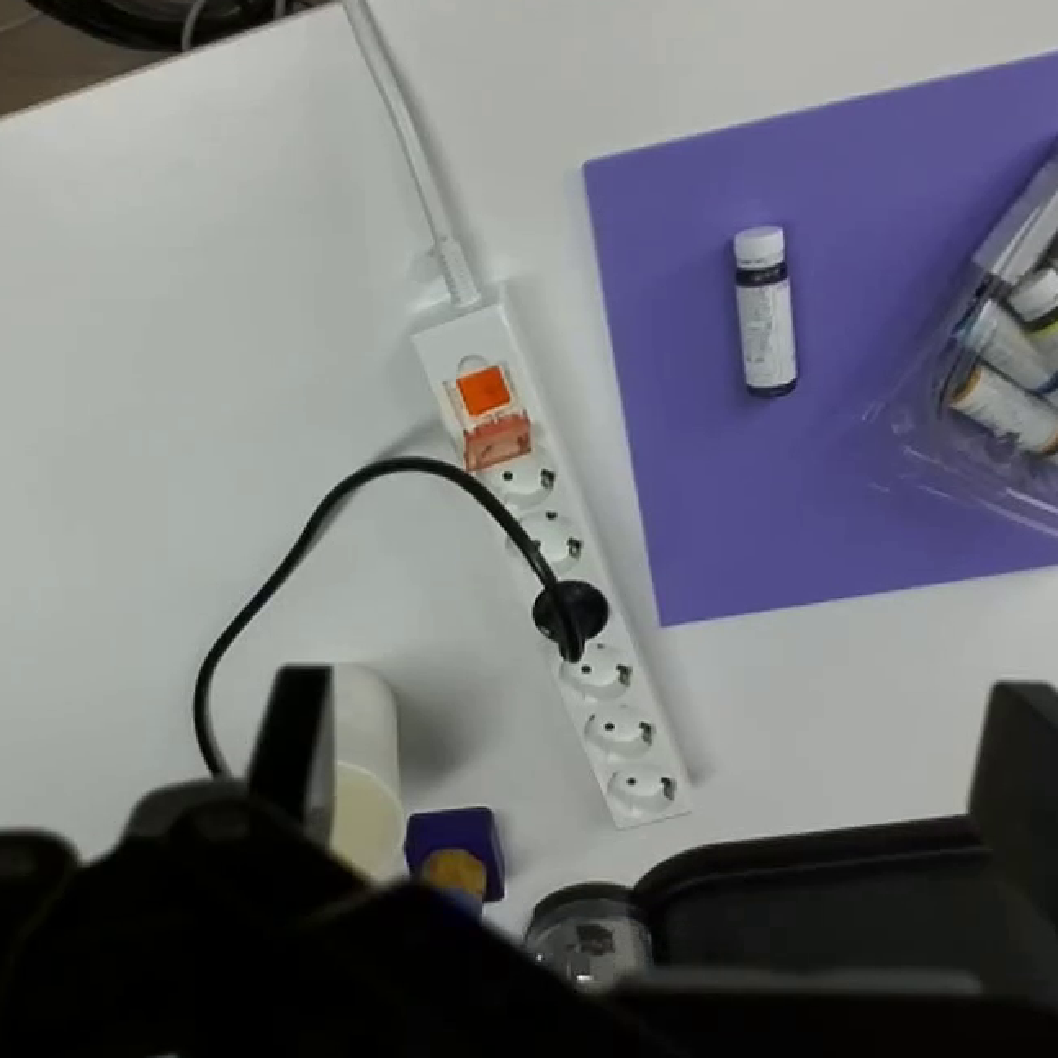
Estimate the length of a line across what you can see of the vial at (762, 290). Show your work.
Actual span: about 7.9 cm
Endpoints: (757, 228), (772, 396)
Span in pixels = sqrt((772 - 757)^2 + (396 - 228)^2) = 169 px
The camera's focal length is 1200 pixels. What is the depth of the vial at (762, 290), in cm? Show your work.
Distance from the camera = focal length * actual span / span in pixels = 1200 * 7.9 / 169 = 56.1 cm
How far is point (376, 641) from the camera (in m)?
0.69
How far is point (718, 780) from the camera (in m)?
0.73
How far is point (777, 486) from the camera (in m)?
0.63
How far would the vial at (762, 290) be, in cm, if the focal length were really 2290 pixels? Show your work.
Distance from the camera = focal length * actual span / span in pixels = 2290 * 7.9 / 169 = 107.0 cm
